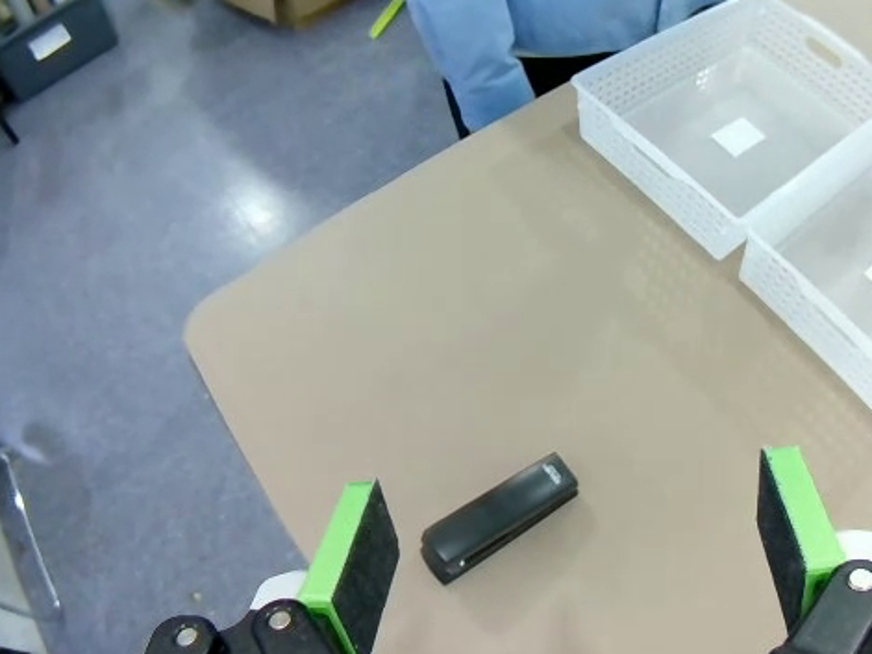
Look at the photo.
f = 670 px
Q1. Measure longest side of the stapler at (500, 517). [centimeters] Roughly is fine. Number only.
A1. 12

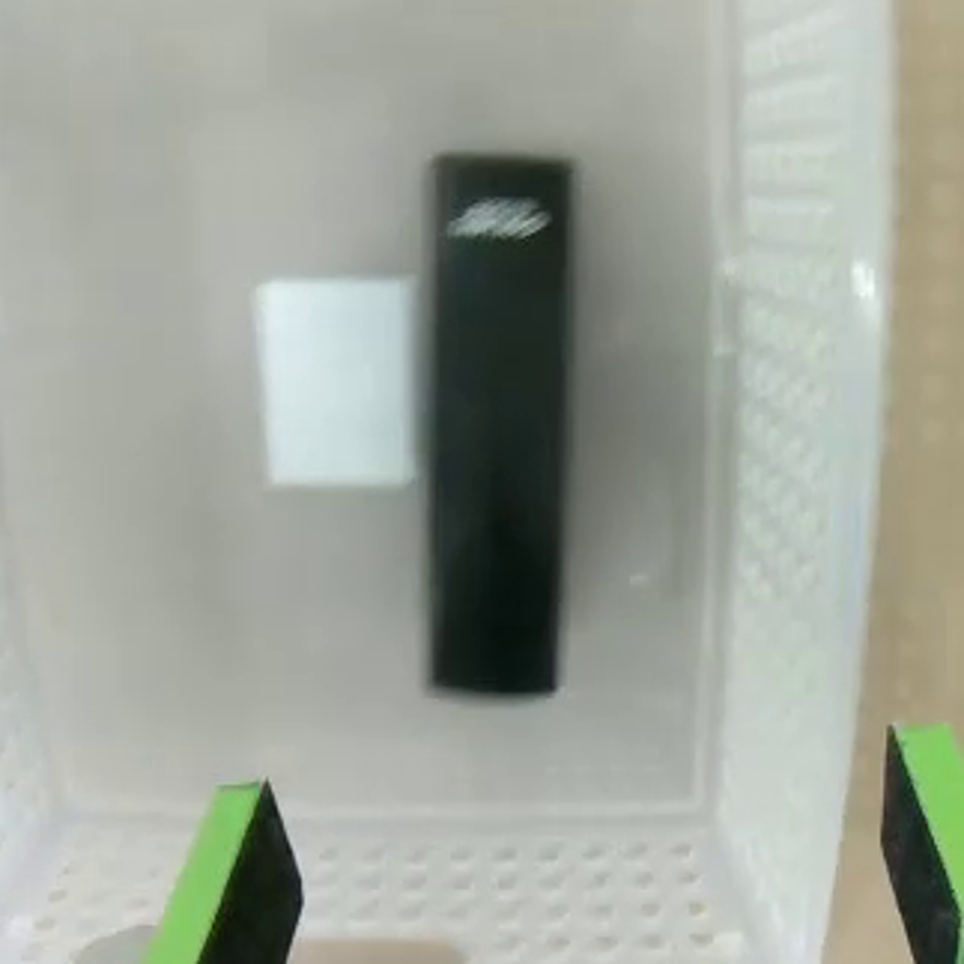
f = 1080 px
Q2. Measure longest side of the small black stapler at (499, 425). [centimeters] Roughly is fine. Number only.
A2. 11

